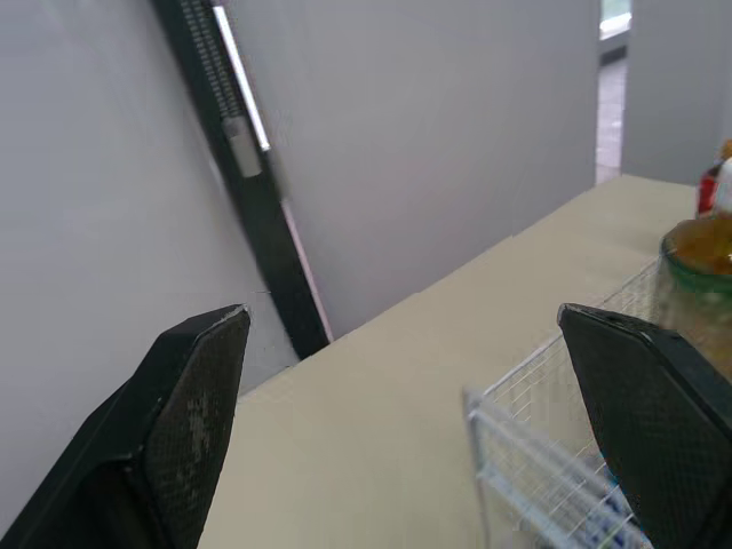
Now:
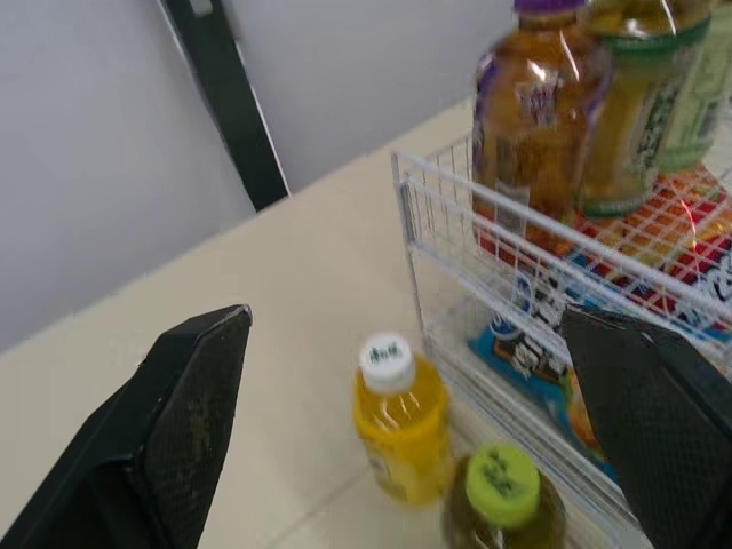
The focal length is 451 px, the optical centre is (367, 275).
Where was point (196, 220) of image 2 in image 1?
hidden
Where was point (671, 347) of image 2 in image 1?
on the gripper
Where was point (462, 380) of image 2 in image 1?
out of view
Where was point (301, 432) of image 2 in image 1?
out of view
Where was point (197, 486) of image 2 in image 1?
on the gripper
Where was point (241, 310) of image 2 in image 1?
on the gripper
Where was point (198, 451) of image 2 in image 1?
on the gripper
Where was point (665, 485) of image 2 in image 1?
on the gripper
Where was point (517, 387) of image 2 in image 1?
out of view
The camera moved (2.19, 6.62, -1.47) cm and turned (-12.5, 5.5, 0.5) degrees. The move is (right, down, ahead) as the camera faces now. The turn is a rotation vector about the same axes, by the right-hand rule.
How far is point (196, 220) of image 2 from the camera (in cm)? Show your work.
Match in image 1: hidden, so can't triangulate
Estimated depth ≈ 74.6 cm
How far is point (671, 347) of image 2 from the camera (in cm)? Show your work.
Match in image 1: it moves with the camera, so can't triangulate
Estimated depth ≈ 7.1 cm
